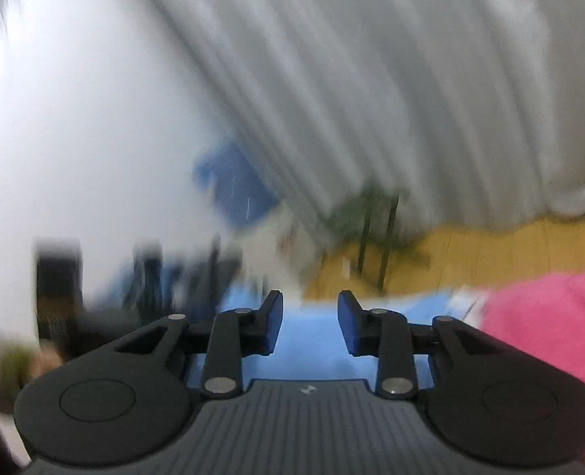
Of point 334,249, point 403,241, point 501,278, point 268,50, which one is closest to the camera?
point 501,278

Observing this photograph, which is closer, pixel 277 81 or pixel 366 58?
pixel 366 58

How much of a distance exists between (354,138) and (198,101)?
2.450 ft

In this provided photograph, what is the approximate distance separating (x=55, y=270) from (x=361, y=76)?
1.000 meters

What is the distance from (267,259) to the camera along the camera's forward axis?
1.322 m

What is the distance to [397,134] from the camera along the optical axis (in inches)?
38.12

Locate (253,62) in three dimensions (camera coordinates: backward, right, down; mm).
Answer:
(-1022, -161, -680)

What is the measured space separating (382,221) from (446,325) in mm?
1096

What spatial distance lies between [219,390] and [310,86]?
1106 mm

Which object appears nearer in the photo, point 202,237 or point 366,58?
point 366,58

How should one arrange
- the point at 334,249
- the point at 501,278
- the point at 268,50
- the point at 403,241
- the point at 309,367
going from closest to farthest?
1. the point at 309,367
2. the point at 501,278
3. the point at 268,50
4. the point at 403,241
5. the point at 334,249

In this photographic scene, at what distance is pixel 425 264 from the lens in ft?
3.435

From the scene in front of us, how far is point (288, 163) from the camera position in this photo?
1272 mm

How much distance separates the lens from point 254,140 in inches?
49.86

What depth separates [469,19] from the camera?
0.574m

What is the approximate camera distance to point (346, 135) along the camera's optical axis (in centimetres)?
106.9

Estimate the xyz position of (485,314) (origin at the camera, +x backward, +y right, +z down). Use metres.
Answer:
(-0.202, 0.156, 0.065)

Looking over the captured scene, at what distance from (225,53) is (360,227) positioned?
2.967ft

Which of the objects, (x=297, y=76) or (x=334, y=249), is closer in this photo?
(x=297, y=76)

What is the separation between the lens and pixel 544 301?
0.559ft

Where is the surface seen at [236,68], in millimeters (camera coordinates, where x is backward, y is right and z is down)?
(-1070, -237, -685)

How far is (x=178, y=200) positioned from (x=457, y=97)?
1.091 m

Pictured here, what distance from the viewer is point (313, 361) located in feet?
0.775
